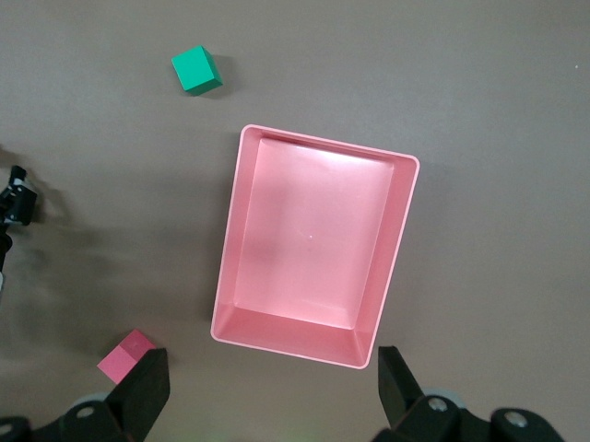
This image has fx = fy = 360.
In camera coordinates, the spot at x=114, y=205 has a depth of 60.6 cm.
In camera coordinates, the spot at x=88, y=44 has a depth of 55.6 cm.
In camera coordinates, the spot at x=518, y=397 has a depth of 63.5 cm.
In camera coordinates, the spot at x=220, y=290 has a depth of 53.2 cm.
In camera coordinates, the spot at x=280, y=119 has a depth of 56.3 cm.
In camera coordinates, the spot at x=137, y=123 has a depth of 57.7 cm.
